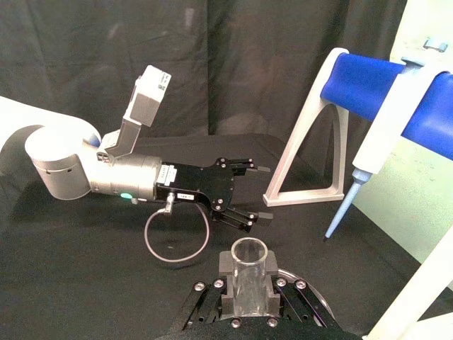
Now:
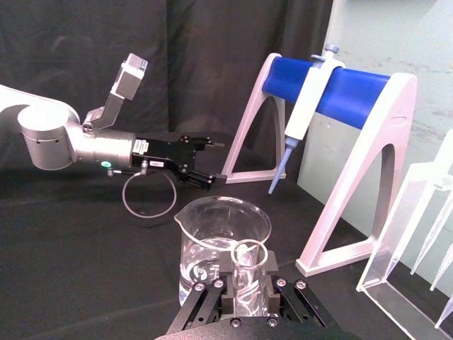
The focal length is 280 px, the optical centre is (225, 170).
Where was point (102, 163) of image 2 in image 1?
[121, 194]
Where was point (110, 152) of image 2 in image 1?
[129, 183]
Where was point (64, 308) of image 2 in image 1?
out of view
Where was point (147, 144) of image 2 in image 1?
[175, 170]
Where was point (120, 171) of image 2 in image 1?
[145, 200]
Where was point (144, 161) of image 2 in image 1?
[170, 194]
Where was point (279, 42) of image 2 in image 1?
[339, 28]
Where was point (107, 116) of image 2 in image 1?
[124, 143]
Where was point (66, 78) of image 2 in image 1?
[100, 80]
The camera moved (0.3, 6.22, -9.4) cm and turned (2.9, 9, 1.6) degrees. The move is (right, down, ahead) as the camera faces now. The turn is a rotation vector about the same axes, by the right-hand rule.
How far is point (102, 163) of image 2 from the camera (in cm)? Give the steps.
Match in image 1: (121, 194)
Lens distortion: small
Without the rotation = (121, 194) rotated by (-2.9, -9, -1.6) degrees = (68, 215)
Disparity in y = 215 - 163 = 52 px
Pixels from centre = 215 - 170 = 45 px
Depth = (focal length · move down - pixels from centre · move ahead) / disparity = (280 · 6.22 - 45 · (-9.4)) / 52 = (1741.6 - (-423)) / 52 = 2164.6 / 52 = 41.6 cm
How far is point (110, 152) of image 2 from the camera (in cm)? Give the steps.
Match in image 1: (129, 183)
Lens distortion: small
Without the rotation = (129, 183) rotated by (-2.9, -9, -1.6) degrees = (77, 202)
Disparity in y = 202 - 152 = 50 px
Pixels from centre = 202 - 170 = 32 px
Depth = (focal length · move down - pixels from centre · move ahead) / disparity = (280 · 6.22 - 32 · (-9.4)) / 50 = (1741.6 - (-300.8)) / 50 = 2042.4 / 50 = 40.8 cm
